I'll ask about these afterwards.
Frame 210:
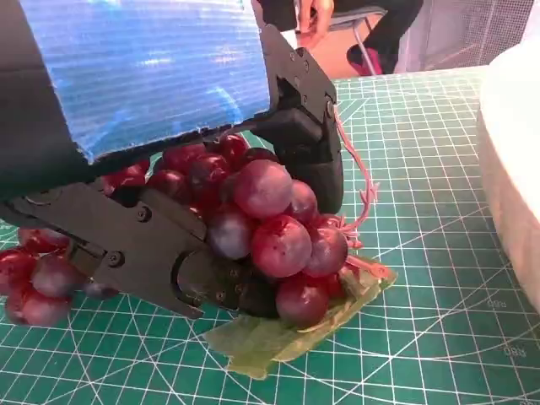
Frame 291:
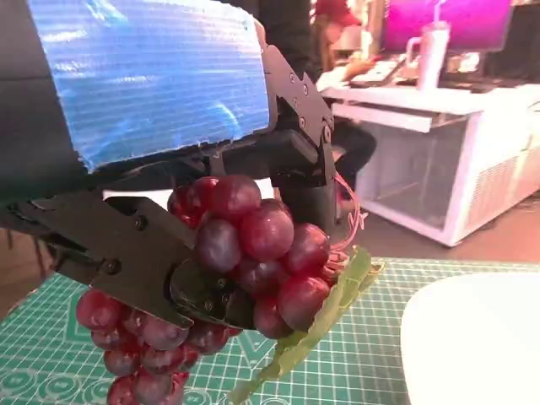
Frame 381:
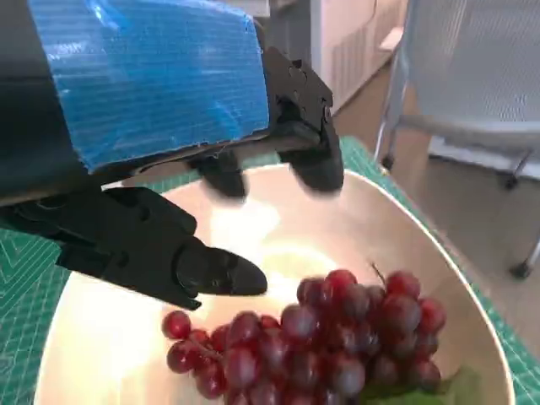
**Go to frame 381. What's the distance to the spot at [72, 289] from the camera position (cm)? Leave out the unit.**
20.6

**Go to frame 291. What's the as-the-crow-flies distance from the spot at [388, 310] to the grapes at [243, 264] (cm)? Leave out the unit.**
23.5

